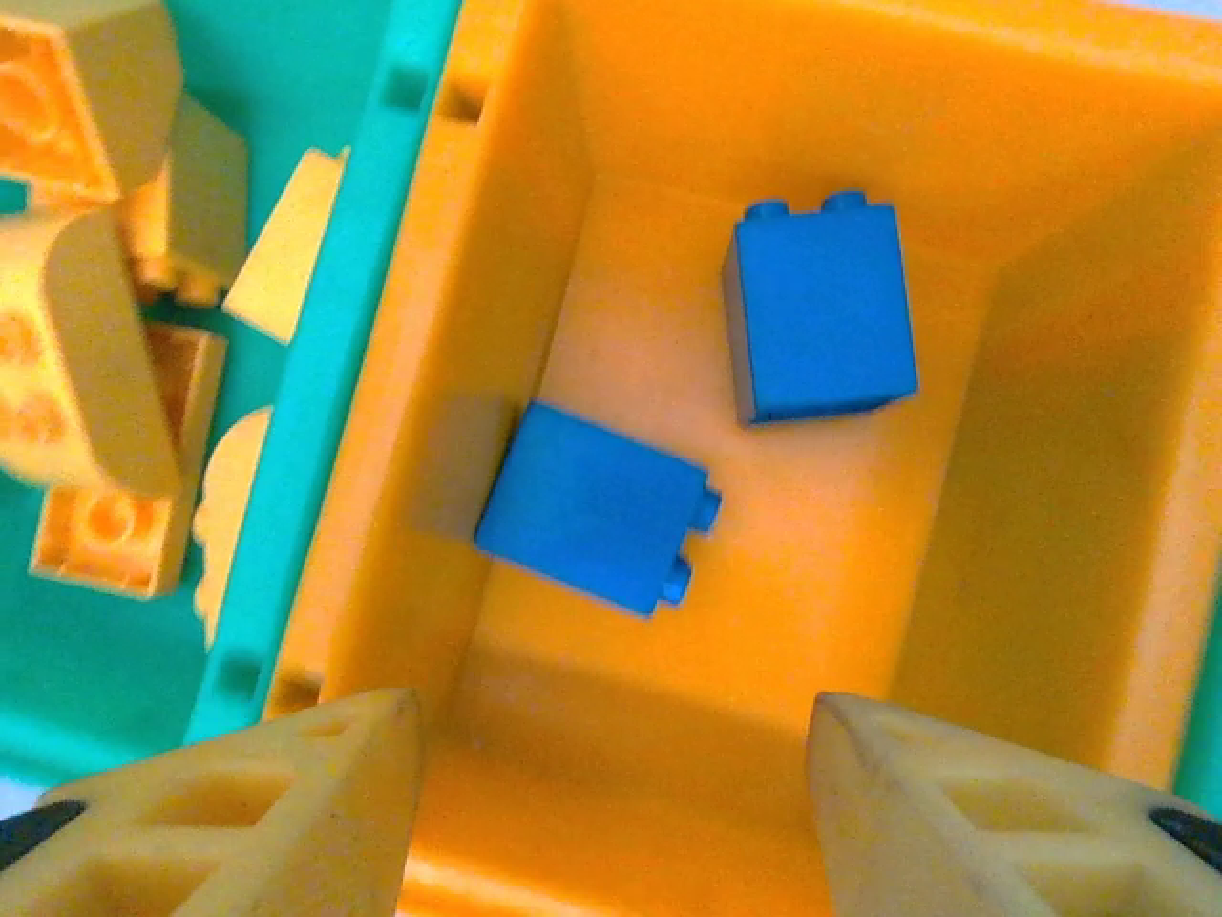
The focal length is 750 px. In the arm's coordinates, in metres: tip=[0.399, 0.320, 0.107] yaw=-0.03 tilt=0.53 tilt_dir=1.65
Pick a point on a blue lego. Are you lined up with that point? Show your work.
Blue lego: at (592, 507)
Going straight down, the gripper lands at: (638, 623)
Offset right in the picture ≈ -0.008 m
Offset up in the picture ≈ 0.028 m
Picture right, in the arm's axes = (cos(yaw), sin(yaw)) = (cos(-0.03), sin(-0.03)) = (1.000, -0.030)
Picture up, in the arm's axes = (-sin(yaw), cos(yaw)) = (0.030, 1.000)
Move = offset right × picture right + offset up × picture up = -0.008 × (1.000, -0.030) + 0.028 × (0.030, 1.000) = (-0.007, 0.028) m
Goal = tip + move = (0.399, 0.320) + (-0.007, 0.028) = (0.392, 0.348) m
Distance to move = √((-0.007)² + 0.028²) = 0.029 m
Lined up (within 0.02 m)? 0.029 ≥ 0.02, so no
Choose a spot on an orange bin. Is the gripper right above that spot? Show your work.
Orange bin: at (986, 553)
Going straight down, the gripper lands at: (638, 623)
Offset right in the picture ≈ 0.067 m
Offset up in the picture ≈ 0.019 m
Picture right, in the arm's axes = (cos(yaw), sin(yaw)) = (cos(-0.03), sin(-0.03)) = (1.000, -0.030)
Picture up, in the arm's axes = (-sin(yaw), cos(yaw)) = (0.030, 1.000)
Move = offset right × picture right + offset up × picture up = 0.067 × (1.000, -0.030) + 0.019 × (0.030, 1.000) = (0.068, 0.017) m
Goal = tip + move = (0.399, 0.320) + (0.068, 0.017) = (0.467, 0.337) m
Distance to move = √(0.068² + 0.017²) = 0.070 m
Lined up (within 0.02 m)? 0.070 ≥ 0.02, so no
